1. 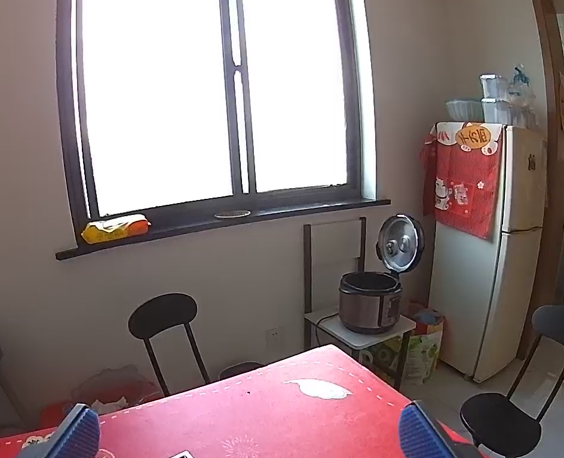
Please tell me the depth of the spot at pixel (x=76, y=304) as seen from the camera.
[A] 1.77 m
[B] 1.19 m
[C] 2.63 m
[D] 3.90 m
B
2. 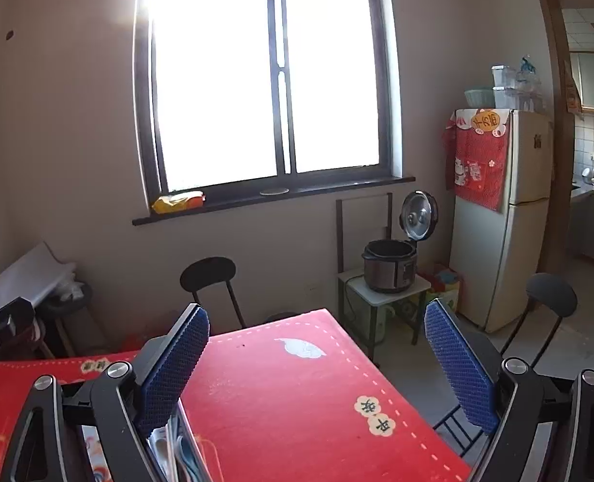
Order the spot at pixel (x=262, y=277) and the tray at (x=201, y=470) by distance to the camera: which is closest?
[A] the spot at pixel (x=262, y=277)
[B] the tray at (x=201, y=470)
B
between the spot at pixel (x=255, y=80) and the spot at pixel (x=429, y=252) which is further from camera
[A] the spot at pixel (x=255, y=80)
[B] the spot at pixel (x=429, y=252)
B
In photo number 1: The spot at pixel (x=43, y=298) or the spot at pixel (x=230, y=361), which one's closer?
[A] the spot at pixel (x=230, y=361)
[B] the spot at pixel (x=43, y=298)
B
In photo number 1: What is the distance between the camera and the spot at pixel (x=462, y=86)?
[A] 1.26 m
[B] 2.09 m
B
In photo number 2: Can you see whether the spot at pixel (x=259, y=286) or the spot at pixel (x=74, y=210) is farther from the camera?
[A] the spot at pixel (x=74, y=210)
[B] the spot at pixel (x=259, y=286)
B
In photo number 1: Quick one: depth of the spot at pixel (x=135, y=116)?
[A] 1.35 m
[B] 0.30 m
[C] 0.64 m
A
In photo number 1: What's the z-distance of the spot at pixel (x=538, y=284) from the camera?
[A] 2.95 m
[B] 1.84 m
B
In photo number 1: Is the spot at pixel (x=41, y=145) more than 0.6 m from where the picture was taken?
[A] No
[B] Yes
B
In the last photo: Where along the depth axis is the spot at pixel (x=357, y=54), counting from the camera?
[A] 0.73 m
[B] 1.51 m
B
